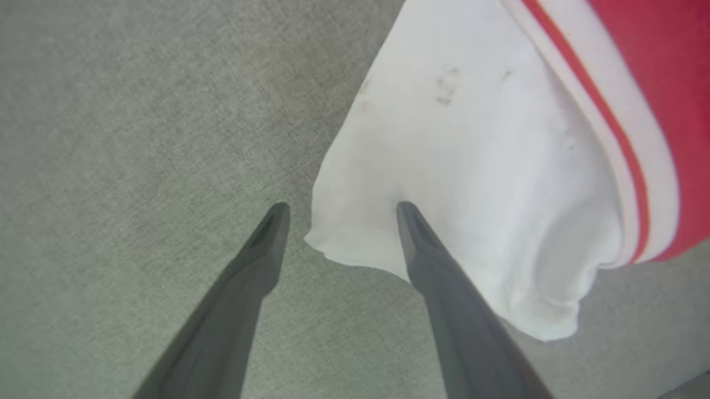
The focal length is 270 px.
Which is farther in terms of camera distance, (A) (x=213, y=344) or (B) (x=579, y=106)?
(B) (x=579, y=106)

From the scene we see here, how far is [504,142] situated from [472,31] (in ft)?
0.151

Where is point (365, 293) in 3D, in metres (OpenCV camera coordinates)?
(0.006, 0.049, 0.128)

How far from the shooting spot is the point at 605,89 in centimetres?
10.3

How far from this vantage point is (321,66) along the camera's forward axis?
4.23 inches

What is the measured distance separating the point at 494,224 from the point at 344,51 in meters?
0.097

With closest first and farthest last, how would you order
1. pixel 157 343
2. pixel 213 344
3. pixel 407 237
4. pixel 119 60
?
pixel 213 344, pixel 407 237, pixel 119 60, pixel 157 343

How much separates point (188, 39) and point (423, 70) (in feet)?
0.315

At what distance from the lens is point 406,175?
0.384ft

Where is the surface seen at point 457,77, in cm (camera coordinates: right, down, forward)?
(4.2, -4.6, 10.8)

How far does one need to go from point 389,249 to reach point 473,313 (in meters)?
0.062

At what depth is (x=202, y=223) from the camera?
0.122 meters

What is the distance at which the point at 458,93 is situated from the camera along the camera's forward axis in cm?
10.9

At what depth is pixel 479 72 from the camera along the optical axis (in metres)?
0.107

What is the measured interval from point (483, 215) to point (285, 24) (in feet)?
0.374

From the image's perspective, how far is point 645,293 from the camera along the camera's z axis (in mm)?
130

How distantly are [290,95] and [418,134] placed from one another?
5.5 centimetres

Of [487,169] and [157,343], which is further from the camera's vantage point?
[157,343]

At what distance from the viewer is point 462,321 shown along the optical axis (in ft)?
0.205

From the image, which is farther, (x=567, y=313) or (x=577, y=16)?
(x=567, y=313)

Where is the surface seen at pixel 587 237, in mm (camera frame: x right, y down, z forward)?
(103, 21, 115)

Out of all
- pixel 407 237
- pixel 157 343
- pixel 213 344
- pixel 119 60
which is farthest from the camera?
pixel 157 343

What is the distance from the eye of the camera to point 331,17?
104 mm
